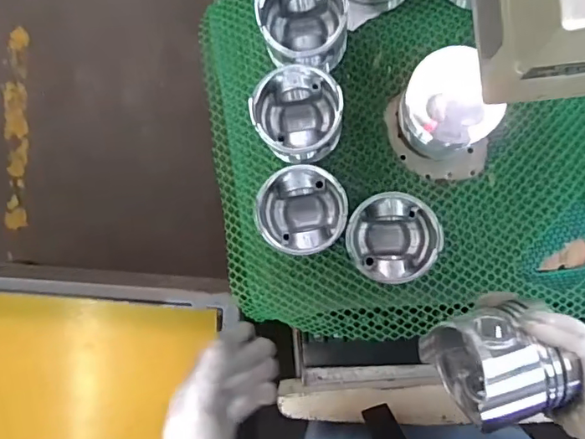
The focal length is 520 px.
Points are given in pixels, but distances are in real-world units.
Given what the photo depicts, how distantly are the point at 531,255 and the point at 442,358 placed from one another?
0.190 metres

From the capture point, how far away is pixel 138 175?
153.6 centimetres

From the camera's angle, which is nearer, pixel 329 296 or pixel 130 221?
pixel 329 296

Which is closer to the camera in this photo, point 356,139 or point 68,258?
point 356,139

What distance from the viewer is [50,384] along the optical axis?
3.378 feet

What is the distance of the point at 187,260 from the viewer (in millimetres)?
1554

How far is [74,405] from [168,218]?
2.091 feet

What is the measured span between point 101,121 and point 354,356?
3.706 feet

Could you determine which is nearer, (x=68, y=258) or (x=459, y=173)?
(x=459, y=173)

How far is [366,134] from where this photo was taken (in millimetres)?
579

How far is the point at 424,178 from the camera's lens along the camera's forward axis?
1.899 ft

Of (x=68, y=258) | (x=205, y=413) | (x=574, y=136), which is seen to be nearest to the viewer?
(x=205, y=413)

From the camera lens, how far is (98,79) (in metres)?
1.477

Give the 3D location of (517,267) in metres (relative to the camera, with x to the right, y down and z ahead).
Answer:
(0.248, 0.053, 0.568)

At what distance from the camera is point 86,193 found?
1.483m

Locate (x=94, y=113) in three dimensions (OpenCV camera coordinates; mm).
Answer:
(-559, -300, 1483)

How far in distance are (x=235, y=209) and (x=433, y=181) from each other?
225mm

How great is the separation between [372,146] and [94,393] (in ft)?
2.665

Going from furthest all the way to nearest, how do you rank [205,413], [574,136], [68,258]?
[68,258], [574,136], [205,413]

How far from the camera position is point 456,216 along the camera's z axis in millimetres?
573

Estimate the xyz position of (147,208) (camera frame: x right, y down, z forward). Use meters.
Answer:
(-0.426, -0.033, 1.540)

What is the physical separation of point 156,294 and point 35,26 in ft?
3.580

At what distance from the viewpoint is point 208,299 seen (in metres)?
0.696
